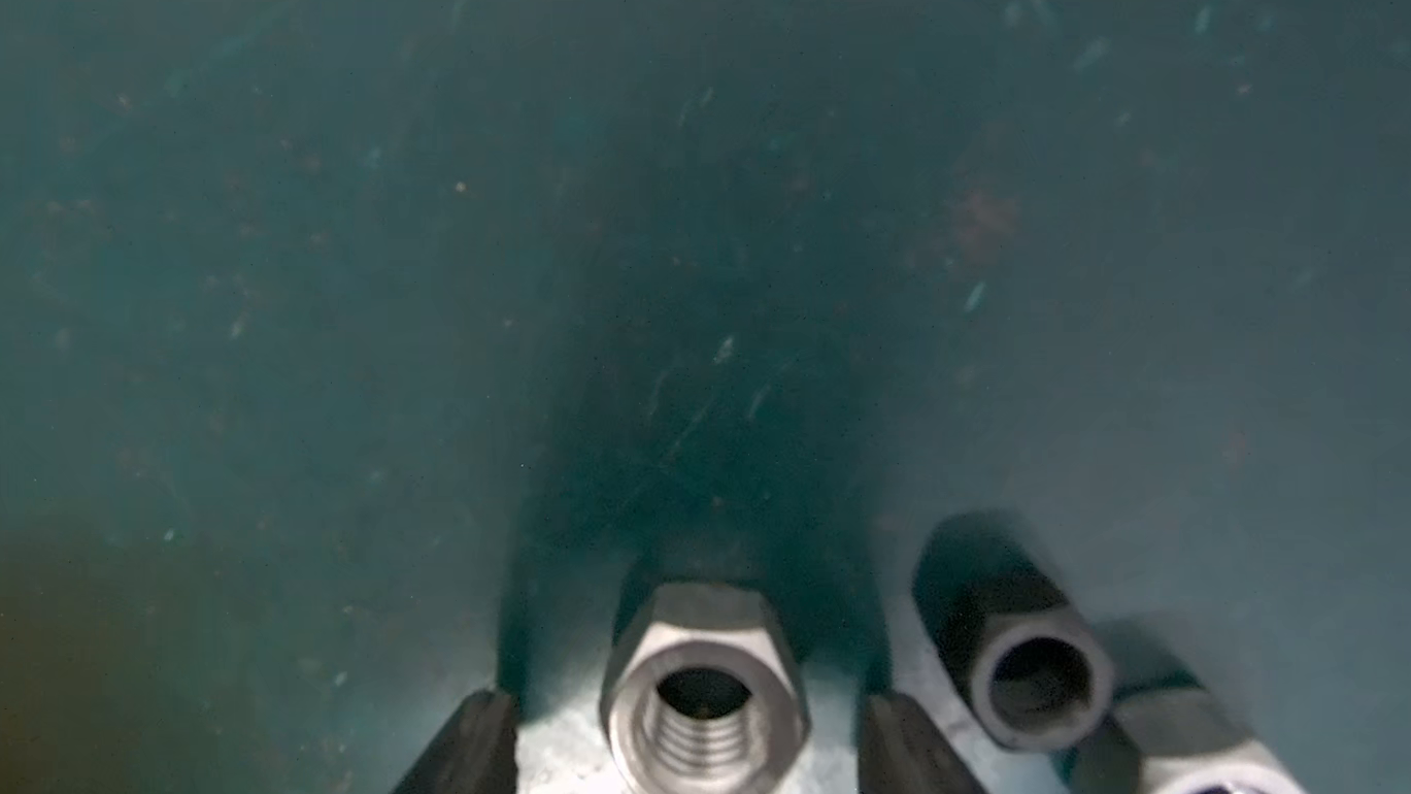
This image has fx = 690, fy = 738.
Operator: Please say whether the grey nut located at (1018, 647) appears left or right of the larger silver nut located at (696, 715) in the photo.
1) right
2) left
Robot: 1) right
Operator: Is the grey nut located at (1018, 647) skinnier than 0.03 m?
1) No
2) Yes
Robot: 2) Yes
